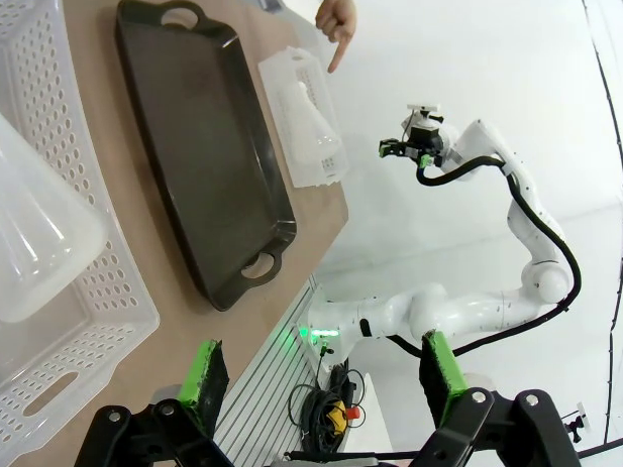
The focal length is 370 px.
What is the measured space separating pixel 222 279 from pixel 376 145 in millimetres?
1338

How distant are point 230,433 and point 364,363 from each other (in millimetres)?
1340

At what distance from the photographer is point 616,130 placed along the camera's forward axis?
3.943ft

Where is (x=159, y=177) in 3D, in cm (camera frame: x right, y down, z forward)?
(-16.7, -6.2, 37.6)

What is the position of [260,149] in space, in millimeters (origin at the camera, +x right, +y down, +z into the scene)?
(-87, -143, 608)

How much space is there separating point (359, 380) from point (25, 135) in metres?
1.316

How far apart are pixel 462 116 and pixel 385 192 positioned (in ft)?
1.696

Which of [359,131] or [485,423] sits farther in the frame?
[359,131]

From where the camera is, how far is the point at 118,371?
0.944 ft

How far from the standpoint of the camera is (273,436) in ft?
2.475

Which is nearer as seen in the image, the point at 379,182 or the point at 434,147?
the point at 434,147

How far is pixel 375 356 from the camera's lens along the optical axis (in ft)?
6.005

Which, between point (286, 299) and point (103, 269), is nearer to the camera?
point (103, 269)

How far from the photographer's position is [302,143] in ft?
2.327

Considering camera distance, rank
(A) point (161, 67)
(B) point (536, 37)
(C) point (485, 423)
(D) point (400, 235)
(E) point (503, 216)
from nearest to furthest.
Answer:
(C) point (485, 423) → (A) point (161, 67) → (B) point (536, 37) → (E) point (503, 216) → (D) point (400, 235)

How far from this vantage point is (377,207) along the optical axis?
5.775 feet

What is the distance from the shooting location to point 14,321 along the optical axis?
15.7 cm

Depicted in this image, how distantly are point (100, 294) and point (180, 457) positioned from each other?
224mm

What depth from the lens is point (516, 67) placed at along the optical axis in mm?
1317

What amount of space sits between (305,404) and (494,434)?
37.16 inches

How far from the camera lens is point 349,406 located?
109.7cm

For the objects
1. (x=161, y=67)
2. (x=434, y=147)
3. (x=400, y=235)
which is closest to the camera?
(x=161, y=67)

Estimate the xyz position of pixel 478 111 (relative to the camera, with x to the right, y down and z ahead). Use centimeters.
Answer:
(74.3, -54.6, 145.6)
